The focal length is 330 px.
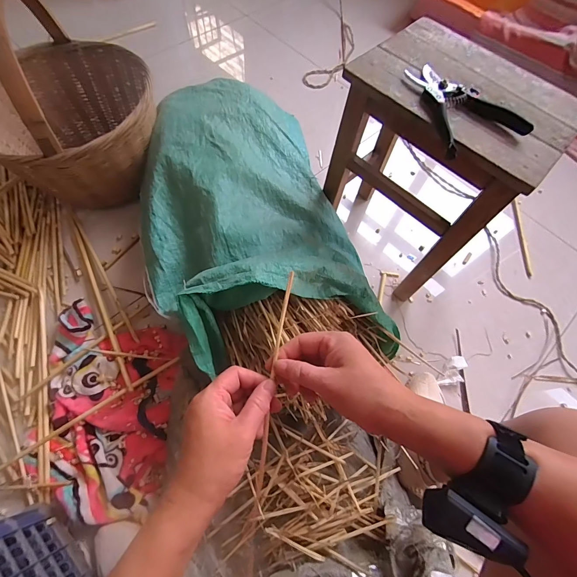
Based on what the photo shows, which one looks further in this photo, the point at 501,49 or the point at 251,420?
the point at 501,49

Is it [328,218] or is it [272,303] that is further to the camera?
[328,218]

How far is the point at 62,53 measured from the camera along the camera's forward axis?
0.856m

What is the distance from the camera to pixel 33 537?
54.9cm

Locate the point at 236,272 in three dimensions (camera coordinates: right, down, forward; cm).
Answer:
(-8.6, -2.6, 53.5)

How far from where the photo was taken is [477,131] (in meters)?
0.499

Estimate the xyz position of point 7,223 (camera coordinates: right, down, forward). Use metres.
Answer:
(-0.742, -0.172, 0.861)

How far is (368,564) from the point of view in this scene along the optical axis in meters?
0.555

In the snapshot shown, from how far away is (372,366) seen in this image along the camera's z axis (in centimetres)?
28.9

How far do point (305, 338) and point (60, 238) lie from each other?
0.846 meters

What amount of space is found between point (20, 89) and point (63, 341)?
1.635 ft

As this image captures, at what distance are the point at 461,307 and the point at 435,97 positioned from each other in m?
0.559

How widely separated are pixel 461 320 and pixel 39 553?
0.983 meters

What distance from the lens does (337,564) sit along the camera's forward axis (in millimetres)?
552

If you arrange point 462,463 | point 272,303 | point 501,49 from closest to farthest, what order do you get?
1. point 462,463
2. point 272,303
3. point 501,49

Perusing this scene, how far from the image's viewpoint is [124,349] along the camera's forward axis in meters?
0.731

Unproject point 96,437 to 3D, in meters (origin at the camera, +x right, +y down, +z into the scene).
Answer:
(-0.393, 0.305, 0.667)

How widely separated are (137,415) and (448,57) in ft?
2.958

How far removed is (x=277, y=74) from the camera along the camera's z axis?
4.349 feet

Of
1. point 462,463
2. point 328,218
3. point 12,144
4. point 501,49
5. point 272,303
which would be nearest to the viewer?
point 462,463

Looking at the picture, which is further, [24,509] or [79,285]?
[79,285]

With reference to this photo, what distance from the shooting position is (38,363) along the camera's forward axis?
2.392 ft

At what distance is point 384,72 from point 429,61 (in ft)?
0.280
